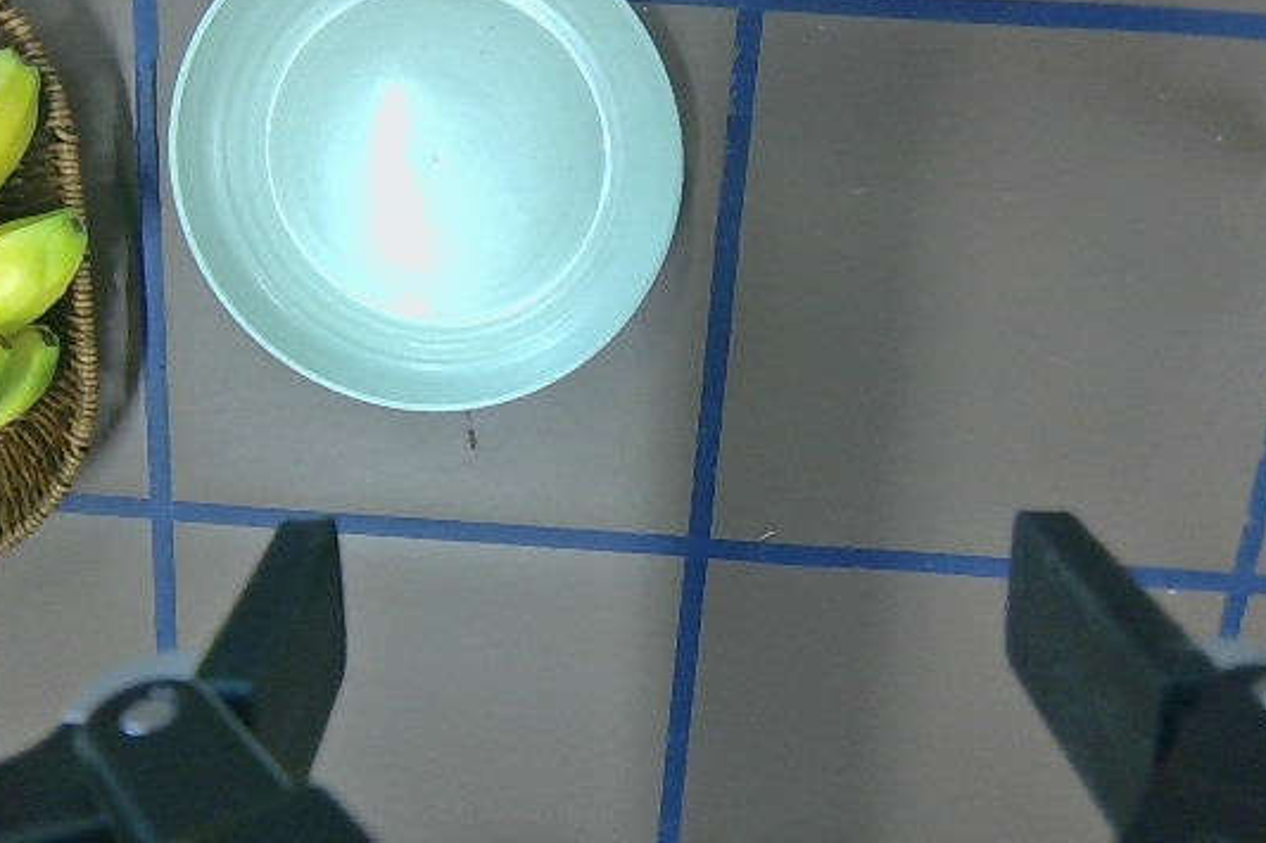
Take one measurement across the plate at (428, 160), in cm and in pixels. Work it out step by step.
Physical size ≈ 19.7 cm
Edges: (169, 154), (682, 154)
Size in the image = 682 − 169 = 513 px
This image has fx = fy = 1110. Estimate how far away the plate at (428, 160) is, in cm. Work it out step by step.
Depth = focal length × physical size ÷ size in the image = 1110 × 19.7 ÷ 513 = 42.6 cm
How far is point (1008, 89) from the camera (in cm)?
43.6
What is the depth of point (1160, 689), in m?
0.11
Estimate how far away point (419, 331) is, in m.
0.46
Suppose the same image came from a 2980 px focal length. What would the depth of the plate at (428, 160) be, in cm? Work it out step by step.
Depth = focal length × physical size ÷ size in the image = 2980 × 19.7 ÷ 513 = 114.4 cm
